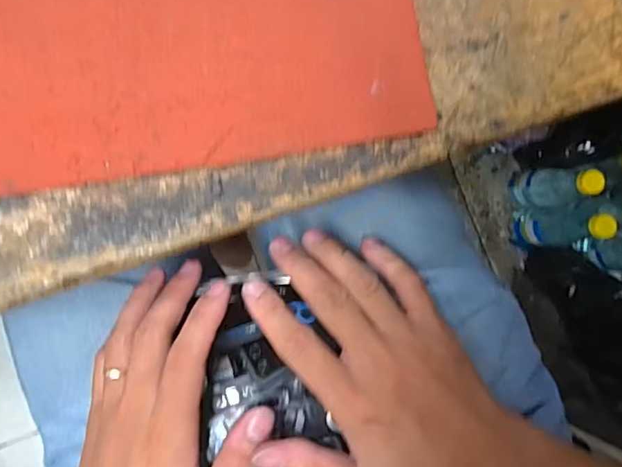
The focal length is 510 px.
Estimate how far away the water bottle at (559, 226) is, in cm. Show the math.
Endpoints: (511, 231), (621, 220)
Physical span ~ 17.0 cm
Apparent span = sqrt((621 - 511)**2 + (231 - 220)**2) = 111 px
Distance = focal length * physical span / apparent span = 510 * 17.0 / 111 = 78.1 cm
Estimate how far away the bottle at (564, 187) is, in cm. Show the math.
Endpoints: (509, 190), (608, 185)
Physical span ~ 15.4 cm
Apparent span = sqrt((608 - 509)**2 + (190 - 185)**2) = 99 px
Distance = focal length * physical span / apparent span = 510 * 15.4 / 99 = 79.3 cm
